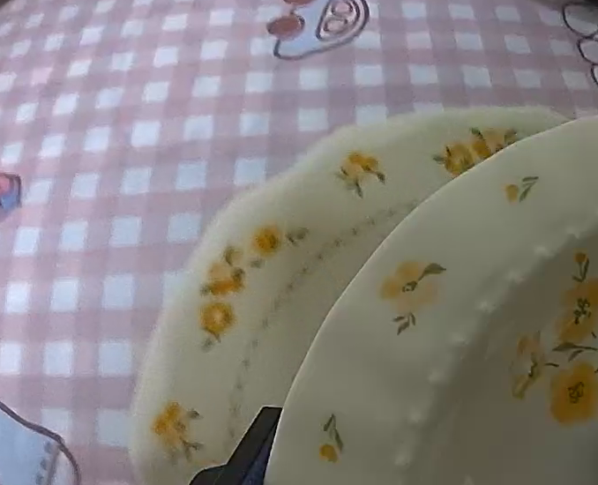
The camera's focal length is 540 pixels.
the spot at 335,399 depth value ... 9.3 cm
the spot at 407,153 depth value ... 17.2 cm
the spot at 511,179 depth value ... 10.4 cm
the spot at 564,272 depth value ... 9.9 cm
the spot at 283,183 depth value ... 16.4 cm
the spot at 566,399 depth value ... 10.4 cm
